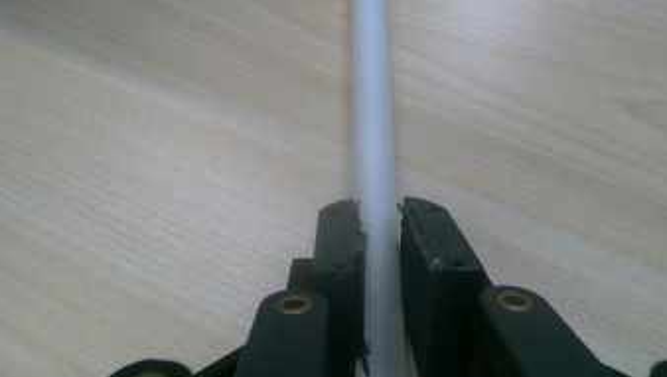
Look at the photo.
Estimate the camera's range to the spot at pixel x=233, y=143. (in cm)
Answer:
13.5 cm
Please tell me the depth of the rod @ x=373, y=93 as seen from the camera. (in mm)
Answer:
122 mm
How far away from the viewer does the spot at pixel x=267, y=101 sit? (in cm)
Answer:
14.3 cm
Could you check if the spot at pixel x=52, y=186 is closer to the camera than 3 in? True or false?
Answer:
False
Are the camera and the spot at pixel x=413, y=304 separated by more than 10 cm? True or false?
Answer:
False
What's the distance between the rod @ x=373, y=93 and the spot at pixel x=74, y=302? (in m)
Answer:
0.099 m
